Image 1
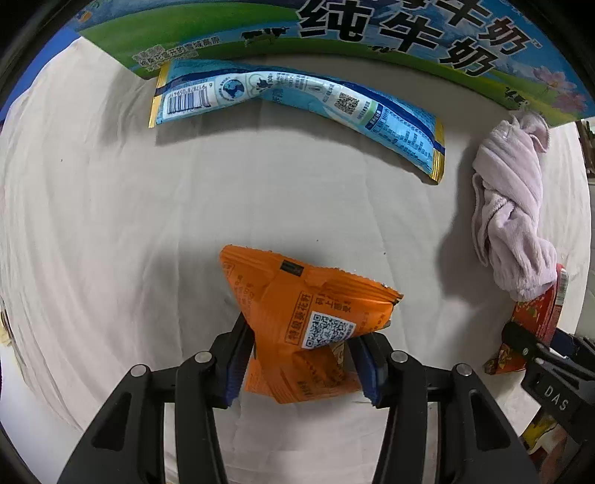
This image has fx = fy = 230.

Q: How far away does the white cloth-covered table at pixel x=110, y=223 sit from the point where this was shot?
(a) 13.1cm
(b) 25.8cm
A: (a)
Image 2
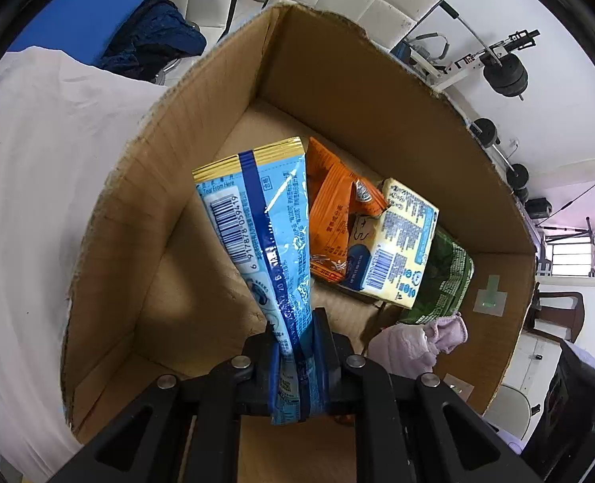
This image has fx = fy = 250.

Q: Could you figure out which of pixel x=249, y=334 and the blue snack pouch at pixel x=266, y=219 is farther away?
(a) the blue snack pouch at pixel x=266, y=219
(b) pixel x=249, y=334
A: (b)
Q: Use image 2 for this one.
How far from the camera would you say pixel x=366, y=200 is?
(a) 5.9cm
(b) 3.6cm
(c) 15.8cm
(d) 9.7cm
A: (c)
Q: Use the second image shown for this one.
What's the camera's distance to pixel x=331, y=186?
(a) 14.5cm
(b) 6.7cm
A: (a)
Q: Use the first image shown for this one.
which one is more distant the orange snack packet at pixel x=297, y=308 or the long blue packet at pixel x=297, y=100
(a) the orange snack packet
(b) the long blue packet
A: (b)
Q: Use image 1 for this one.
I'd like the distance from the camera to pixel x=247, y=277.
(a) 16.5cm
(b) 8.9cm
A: (b)
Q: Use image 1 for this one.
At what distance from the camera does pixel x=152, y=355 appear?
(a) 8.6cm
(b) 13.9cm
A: (b)
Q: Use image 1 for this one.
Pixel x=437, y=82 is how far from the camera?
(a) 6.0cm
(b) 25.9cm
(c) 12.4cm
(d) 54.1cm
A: (c)
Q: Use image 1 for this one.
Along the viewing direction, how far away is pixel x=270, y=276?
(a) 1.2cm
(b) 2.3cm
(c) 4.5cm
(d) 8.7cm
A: (d)
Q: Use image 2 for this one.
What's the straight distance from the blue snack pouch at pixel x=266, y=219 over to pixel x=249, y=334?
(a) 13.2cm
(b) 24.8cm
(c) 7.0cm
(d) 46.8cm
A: (a)
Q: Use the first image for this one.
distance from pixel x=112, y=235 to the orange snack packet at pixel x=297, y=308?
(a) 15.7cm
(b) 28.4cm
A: (a)
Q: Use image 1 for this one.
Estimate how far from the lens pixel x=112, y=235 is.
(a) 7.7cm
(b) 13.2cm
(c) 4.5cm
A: (b)
